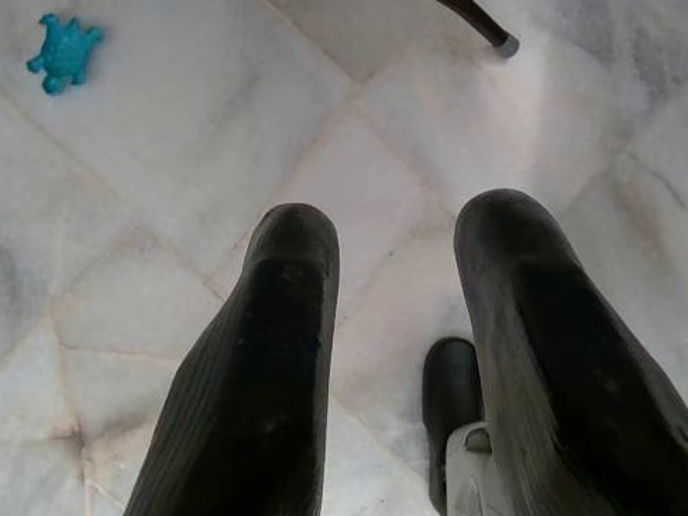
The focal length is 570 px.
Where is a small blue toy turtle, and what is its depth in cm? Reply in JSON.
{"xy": [64, 52], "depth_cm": 66.1}
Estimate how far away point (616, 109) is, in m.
0.70
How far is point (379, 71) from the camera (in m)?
0.69
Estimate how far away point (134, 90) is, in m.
0.67
